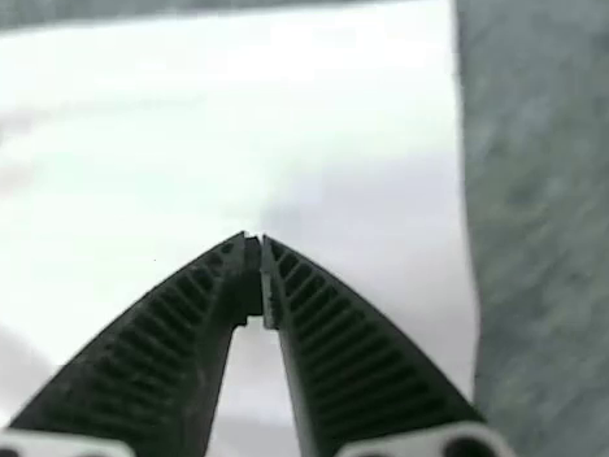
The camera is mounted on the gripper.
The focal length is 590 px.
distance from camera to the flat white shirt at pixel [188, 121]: 12.2 cm
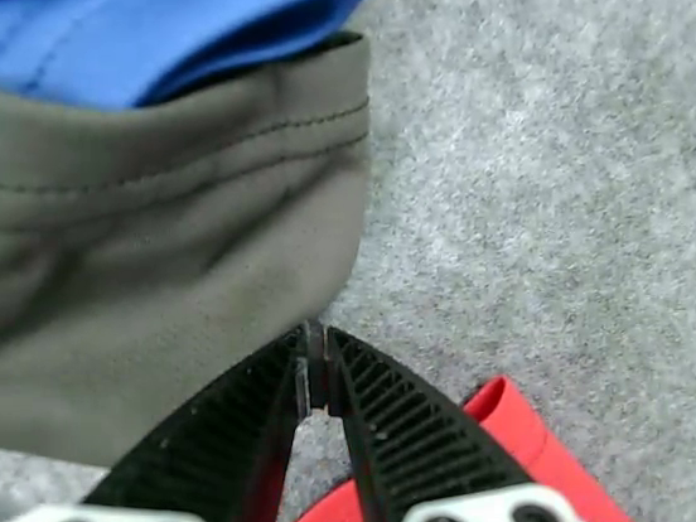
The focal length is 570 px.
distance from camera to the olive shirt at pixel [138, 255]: 10.0 cm
